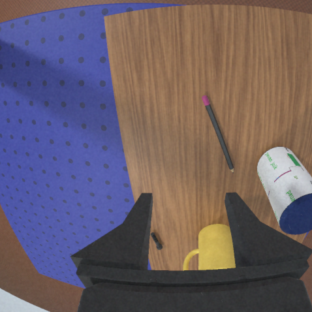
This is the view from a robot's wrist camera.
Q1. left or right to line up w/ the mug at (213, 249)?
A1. Right, I think.

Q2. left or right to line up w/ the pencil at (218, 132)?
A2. Right, I think.

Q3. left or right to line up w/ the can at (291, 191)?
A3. Right, I think.

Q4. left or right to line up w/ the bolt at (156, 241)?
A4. Left, I think.

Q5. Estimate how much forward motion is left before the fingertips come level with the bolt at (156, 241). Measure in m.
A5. Something like 0.167 metres.

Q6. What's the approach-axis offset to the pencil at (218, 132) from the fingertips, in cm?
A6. Around 16.8 centimetres forward.

